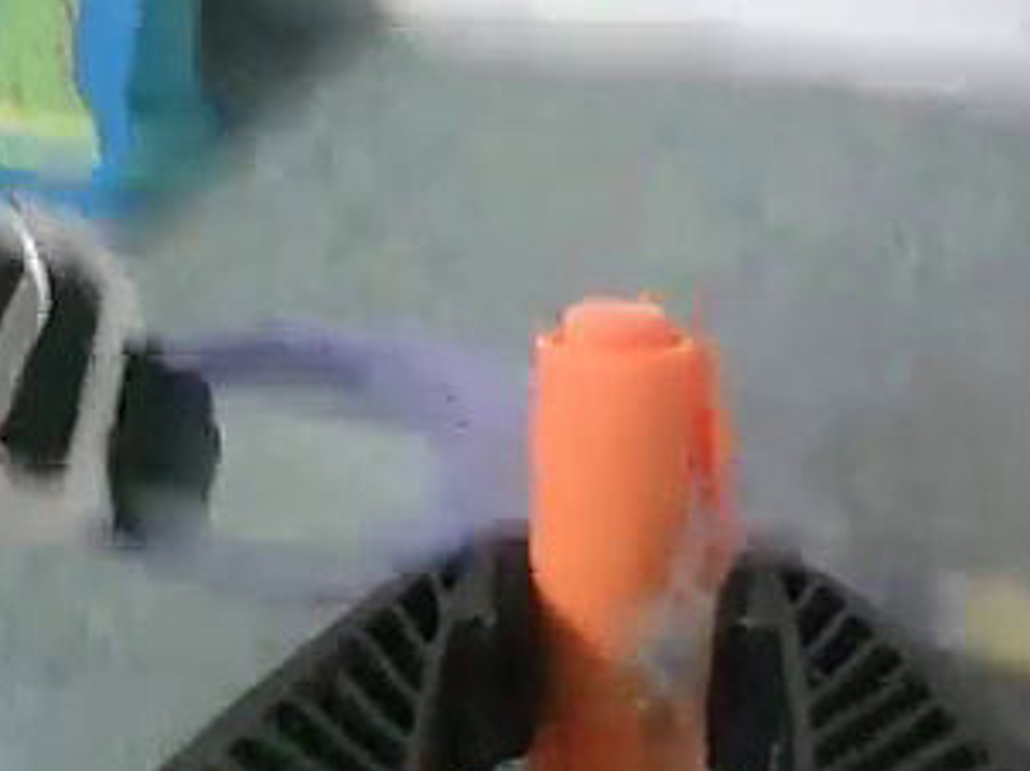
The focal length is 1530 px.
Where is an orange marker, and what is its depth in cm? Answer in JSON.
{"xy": [636, 523], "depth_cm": 12.6}
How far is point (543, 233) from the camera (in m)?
0.615
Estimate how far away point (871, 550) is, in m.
0.462
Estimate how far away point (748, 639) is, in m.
0.121
